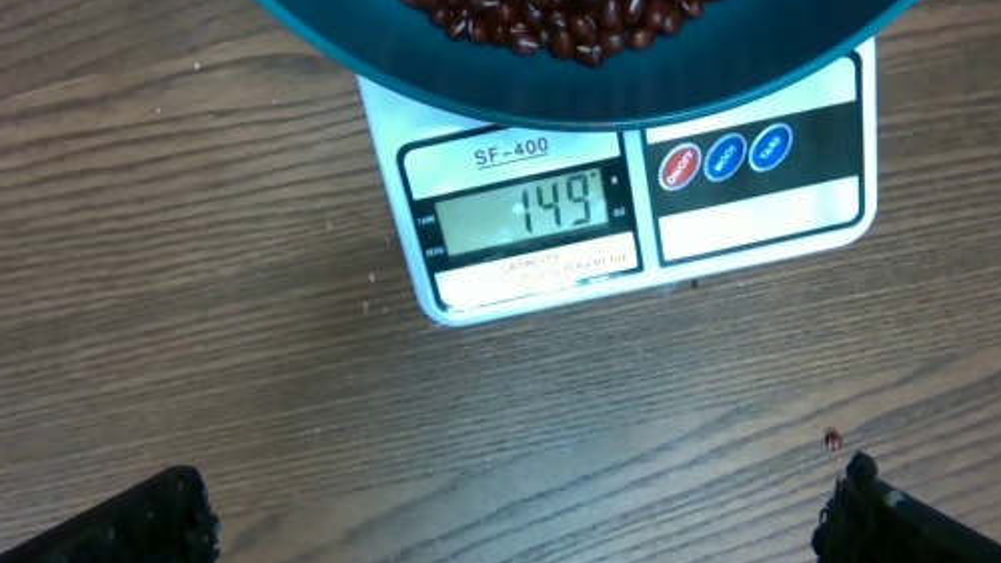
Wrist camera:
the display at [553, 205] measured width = 0.016 m
